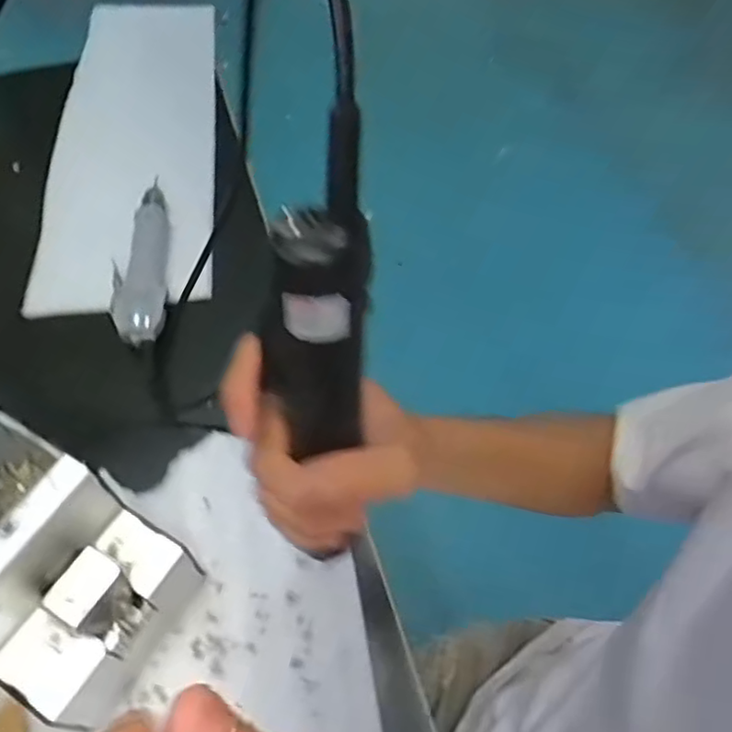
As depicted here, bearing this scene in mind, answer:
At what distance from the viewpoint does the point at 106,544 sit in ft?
1.383

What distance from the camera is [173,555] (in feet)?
1.418

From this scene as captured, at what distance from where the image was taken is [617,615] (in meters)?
0.830

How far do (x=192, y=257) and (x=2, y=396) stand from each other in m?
0.220

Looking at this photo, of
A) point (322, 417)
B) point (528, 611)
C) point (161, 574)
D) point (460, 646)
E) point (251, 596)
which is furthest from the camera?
point (528, 611)

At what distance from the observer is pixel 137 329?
23.12 inches

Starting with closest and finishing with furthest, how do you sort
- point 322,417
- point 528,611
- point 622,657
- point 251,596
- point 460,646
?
point 322,417 → point 622,657 → point 251,596 → point 460,646 → point 528,611

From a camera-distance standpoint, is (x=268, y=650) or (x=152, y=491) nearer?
(x=268, y=650)

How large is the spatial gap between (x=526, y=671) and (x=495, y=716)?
0.047 metres

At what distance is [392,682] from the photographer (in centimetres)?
46.7

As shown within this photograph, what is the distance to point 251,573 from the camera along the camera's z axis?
1.616ft

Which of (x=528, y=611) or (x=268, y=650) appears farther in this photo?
(x=528, y=611)

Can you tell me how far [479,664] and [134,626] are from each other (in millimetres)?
317

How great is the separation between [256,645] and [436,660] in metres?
0.199

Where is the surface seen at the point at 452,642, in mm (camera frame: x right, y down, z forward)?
(82, 262, 592)

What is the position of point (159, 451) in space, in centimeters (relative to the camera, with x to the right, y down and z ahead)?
(-17.9, 7.4, 54.1)

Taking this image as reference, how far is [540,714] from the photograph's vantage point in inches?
18.34

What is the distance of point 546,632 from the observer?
22.95 inches

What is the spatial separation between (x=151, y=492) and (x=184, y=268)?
9.29 inches

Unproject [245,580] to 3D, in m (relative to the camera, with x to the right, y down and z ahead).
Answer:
(-0.095, 0.169, 0.491)

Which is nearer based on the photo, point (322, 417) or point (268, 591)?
point (322, 417)

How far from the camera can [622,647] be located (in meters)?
0.396

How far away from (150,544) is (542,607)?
0.588 m
